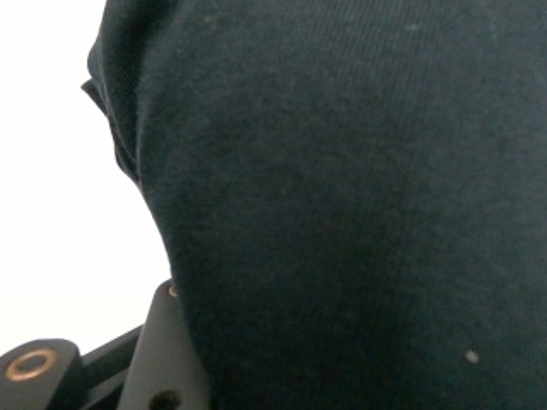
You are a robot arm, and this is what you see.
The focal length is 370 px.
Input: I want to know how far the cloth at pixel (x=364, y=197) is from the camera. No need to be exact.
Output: 5 cm
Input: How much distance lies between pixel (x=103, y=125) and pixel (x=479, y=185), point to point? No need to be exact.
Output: 33 cm
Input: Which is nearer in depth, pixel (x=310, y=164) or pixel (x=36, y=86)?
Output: pixel (x=310, y=164)
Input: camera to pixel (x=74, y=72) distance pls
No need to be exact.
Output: 32 cm
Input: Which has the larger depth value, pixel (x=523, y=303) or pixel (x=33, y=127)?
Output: pixel (x=33, y=127)
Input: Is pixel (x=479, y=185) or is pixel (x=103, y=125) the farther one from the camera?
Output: pixel (x=103, y=125)
